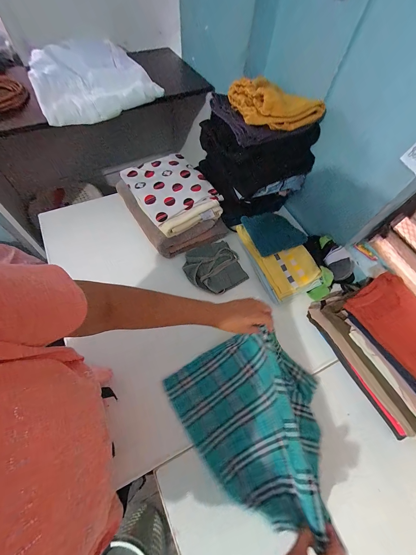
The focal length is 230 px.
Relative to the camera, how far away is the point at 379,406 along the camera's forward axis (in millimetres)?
541

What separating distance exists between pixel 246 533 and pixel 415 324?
21.64 inches

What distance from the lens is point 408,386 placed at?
50.0cm

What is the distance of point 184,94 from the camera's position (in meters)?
0.741

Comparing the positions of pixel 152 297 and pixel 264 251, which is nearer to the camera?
pixel 152 297

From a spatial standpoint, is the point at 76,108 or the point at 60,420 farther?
the point at 76,108

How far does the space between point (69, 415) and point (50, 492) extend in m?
0.068

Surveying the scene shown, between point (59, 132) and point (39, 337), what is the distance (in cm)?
63.7

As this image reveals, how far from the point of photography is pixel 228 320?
1.405ft

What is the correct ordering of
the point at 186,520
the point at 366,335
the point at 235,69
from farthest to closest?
the point at 235,69, the point at 366,335, the point at 186,520

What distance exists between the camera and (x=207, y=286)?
668mm

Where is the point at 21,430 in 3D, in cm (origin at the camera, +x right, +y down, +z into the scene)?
(-17.5, 14.3, 21.9)

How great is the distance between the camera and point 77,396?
30.0cm

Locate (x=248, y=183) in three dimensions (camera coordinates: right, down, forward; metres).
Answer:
(0.116, -0.266, 0.660)

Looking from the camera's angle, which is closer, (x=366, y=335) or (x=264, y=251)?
(x=366, y=335)

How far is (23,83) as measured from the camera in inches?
26.36

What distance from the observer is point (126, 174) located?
2.320 ft

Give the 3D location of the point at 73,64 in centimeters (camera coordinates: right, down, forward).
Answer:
(-34.5, -54.5, 59.8)

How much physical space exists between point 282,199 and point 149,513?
4.214 feet

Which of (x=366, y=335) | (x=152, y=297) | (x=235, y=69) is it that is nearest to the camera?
(x=152, y=297)

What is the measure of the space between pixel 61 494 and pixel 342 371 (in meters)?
0.619

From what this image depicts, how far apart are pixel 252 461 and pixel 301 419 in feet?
0.476

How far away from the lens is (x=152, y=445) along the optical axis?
19.28 inches
